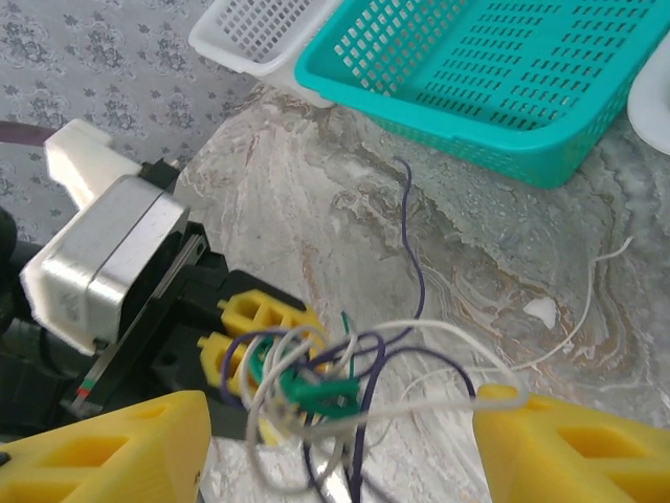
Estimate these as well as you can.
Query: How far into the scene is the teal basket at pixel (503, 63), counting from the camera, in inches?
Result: 14.7 inches
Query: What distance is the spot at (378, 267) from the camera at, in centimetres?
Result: 35.3 centimetres
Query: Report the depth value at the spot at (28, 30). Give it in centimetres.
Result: 49.4 centimetres
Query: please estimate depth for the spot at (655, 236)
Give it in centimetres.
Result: 25.3 centimetres
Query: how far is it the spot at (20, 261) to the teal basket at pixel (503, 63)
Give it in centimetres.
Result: 39.5 centimetres
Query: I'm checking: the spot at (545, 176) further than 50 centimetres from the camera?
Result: No
